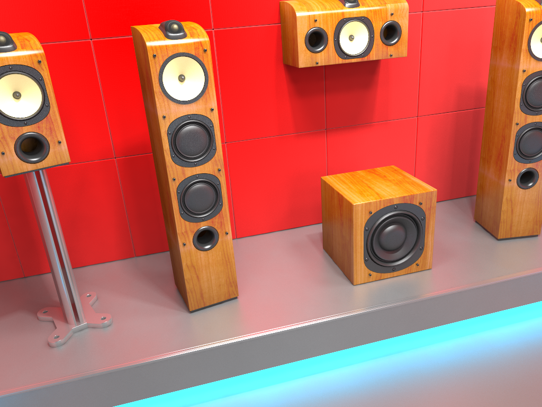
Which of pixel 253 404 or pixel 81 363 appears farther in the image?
pixel 253 404

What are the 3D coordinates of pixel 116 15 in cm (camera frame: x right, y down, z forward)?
(-62, -76, 189)

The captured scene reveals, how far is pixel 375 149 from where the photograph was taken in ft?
7.91

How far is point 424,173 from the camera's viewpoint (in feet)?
8.33

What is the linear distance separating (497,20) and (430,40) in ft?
1.12

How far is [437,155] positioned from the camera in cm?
252

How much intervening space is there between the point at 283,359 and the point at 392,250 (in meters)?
0.62

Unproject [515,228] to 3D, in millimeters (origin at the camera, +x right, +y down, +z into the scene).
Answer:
(1120, 115, 2151)

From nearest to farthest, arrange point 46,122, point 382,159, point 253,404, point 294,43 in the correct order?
1. point 46,122
2. point 253,404
3. point 294,43
4. point 382,159

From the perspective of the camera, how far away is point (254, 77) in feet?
6.97

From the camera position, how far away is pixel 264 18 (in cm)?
204

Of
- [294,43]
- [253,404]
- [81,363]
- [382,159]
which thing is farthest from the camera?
[382,159]

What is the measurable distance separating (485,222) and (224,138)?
131 centimetres

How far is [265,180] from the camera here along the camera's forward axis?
2.31 meters

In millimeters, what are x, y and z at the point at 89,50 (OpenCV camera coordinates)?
(-738, -622, 1911)

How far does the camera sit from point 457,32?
2303 mm

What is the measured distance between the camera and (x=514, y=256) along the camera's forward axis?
2.04 meters

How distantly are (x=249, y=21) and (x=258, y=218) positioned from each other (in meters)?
0.93

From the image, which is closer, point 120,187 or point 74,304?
point 74,304

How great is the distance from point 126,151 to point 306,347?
3.75 feet

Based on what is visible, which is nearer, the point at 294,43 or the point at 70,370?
the point at 70,370

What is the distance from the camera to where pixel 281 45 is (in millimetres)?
2105

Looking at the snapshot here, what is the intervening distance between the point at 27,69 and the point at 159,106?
15.6 inches
